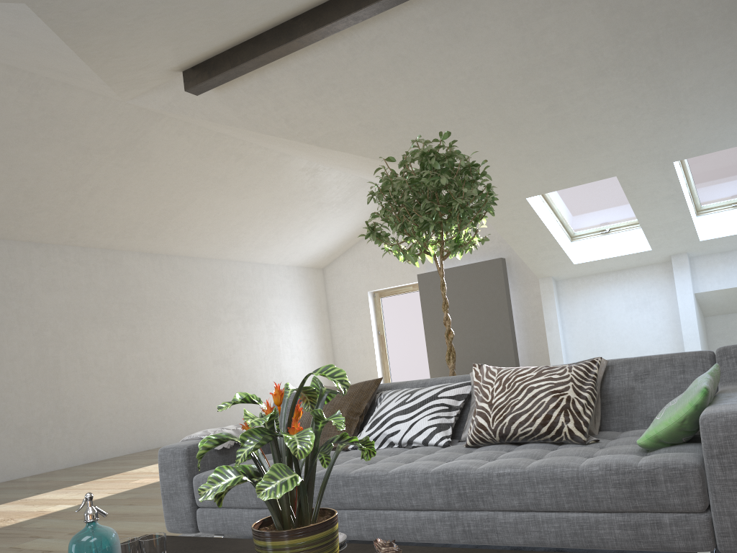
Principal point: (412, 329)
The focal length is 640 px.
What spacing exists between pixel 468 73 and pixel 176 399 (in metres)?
6.25

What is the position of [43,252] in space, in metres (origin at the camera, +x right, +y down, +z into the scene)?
(-4.55, -0.95, 7.86)

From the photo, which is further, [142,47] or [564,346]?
[564,346]

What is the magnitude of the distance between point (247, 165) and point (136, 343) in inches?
114

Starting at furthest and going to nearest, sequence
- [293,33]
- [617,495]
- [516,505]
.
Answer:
[293,33] > [516,505] > [617,495]

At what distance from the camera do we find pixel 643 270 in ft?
29.2

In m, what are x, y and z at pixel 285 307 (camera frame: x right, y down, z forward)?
(-2.31, -0.39, 11.59)

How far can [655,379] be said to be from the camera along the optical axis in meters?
2.59

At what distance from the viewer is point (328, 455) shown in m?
1.67

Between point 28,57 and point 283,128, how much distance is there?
93.5 inches

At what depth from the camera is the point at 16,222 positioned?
7302 millimetres

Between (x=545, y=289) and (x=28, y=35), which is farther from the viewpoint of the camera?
(x=545, y=289)

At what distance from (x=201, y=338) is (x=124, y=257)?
5.50ft

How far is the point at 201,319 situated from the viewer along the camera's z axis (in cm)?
988

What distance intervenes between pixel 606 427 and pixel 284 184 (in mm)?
7490

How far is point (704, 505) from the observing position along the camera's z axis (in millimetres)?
1812

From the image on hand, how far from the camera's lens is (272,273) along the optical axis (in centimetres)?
1141

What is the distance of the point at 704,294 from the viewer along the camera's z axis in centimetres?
861

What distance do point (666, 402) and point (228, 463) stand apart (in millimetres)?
1986

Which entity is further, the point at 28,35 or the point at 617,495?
the point at 28,35

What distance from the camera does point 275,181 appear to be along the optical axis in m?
8.97

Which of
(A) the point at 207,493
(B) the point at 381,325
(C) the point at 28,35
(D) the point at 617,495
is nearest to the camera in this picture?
(A) the point at 207,493

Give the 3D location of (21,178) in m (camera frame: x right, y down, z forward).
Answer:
(-4.10, -1.58, 6.70)
